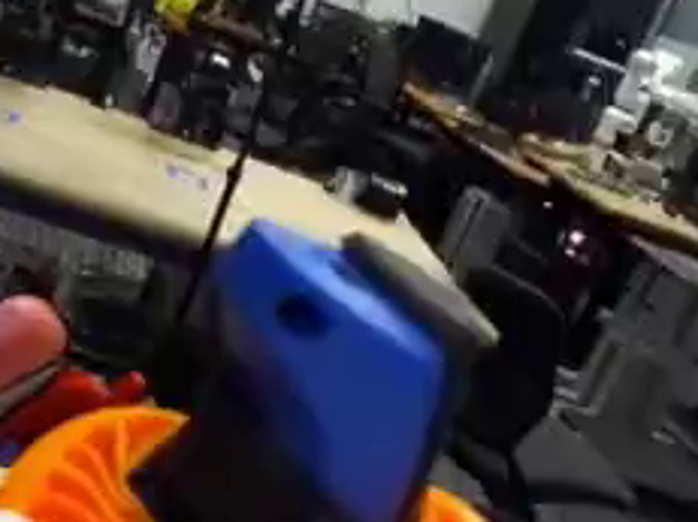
[INFO] range to the surface at (55,173) (m): 2.31
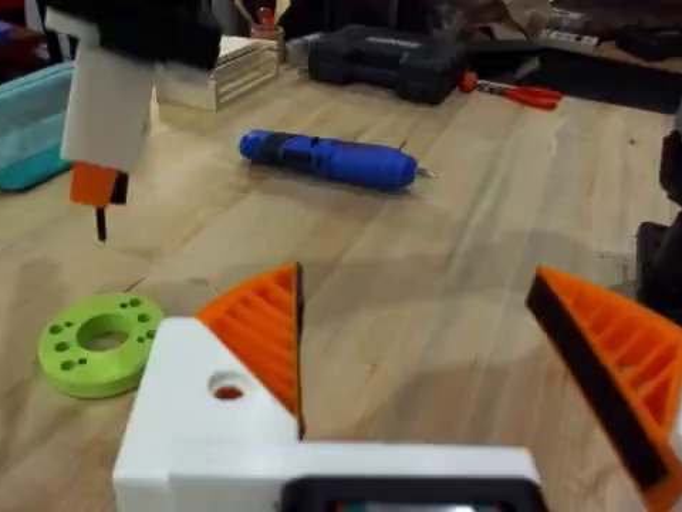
[INFO] range to the surface at (667,465) (m): 0.12
